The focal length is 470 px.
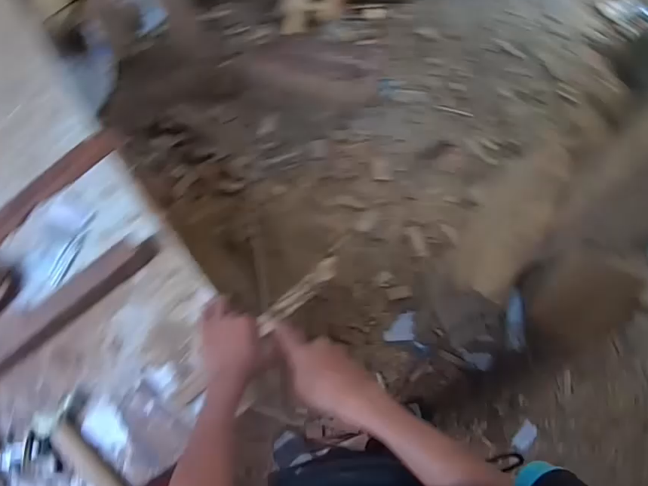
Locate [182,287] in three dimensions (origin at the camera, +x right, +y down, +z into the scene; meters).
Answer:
(-0.191, 0.062, 0.611)

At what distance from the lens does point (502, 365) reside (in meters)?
1.372

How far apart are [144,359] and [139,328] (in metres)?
0.042

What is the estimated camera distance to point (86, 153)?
663mm

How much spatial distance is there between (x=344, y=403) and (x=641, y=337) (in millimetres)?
1588

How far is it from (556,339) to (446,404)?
41.5cm

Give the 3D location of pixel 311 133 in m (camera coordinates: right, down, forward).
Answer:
(-0.044, -0.392, 1.635)

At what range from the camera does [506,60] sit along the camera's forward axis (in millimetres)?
1848

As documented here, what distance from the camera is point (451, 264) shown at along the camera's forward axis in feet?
4.729

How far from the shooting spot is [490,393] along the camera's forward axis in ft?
4.448

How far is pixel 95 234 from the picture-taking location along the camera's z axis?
613 millimetres

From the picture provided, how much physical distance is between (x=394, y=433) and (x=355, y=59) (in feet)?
5.239

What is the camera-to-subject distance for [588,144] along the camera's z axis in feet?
4.514

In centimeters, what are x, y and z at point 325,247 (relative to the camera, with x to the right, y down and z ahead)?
(0.5, 1.3, 143.0)

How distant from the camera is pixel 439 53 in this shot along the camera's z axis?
1813 mm

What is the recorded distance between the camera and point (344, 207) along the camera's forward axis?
153.1 cm
